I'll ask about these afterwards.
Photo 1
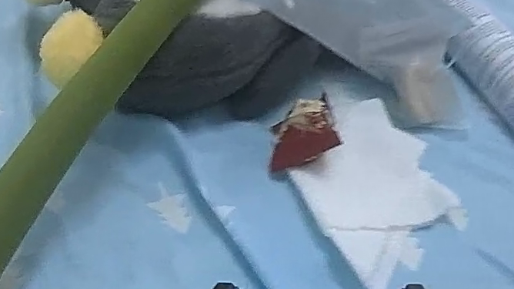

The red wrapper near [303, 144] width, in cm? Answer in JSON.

{"estimate_cm": 4.0}

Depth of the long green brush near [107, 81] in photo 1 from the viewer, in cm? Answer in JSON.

{"estimate_cm": 29.7}

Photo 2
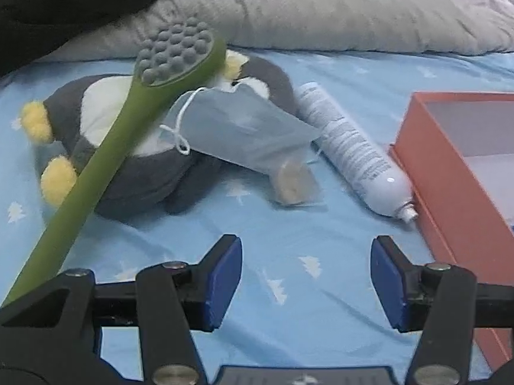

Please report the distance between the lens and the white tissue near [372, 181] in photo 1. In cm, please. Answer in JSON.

{"estimate_cm": 37.9}

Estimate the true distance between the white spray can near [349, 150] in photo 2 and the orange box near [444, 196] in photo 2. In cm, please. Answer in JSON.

{"estimate_cm": 13.2}

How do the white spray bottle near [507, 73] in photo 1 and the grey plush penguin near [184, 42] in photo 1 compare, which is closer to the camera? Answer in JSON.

{"estimate": "grey plush penguin"}

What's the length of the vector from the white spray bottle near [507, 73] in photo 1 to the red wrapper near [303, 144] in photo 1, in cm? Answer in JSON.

{"estimate_cm": 20.1}

